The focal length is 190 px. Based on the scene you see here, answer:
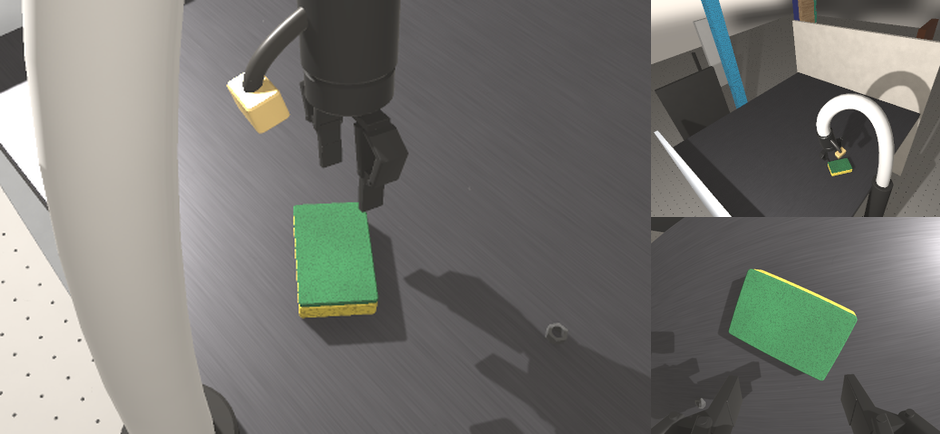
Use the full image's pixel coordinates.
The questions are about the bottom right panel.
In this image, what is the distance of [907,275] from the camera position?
0.498 ft

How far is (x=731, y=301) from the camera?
0.652ft

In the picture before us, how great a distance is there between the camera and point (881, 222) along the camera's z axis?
145mm

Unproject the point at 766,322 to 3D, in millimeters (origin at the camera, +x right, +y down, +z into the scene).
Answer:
(-26, -3, 165)

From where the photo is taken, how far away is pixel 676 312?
0.733ft

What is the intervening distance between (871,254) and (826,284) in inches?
2.10

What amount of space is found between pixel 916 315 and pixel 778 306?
0.14 meters

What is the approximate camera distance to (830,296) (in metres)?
0.17

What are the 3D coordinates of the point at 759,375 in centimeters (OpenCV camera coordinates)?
(-4.3, 5.9, 21.4)

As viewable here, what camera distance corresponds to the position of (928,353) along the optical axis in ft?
0.53

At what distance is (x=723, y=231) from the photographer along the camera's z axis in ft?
0.59

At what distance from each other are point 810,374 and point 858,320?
0.07m

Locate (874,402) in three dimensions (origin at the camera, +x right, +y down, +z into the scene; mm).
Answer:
(92, 89, 189)

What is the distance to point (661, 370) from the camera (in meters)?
0.27

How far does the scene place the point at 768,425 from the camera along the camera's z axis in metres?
0.23

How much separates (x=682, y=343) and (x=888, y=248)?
285mm
